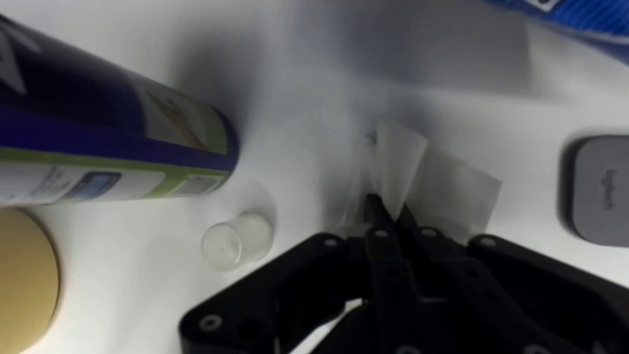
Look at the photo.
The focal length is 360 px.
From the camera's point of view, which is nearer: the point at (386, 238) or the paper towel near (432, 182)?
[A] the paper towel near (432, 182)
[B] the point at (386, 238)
[B]
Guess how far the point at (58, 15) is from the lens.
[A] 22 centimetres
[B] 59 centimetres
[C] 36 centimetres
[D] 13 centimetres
[A]
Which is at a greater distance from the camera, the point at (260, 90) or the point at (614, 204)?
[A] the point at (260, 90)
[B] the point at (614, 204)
[A]
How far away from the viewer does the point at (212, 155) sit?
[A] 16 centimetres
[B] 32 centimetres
[A]
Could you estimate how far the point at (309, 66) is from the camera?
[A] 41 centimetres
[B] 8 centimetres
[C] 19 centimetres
[C]
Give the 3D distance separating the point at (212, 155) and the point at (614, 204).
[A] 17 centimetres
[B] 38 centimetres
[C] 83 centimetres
[A]
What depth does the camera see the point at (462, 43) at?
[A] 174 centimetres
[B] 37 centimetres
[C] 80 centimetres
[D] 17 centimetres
[D]
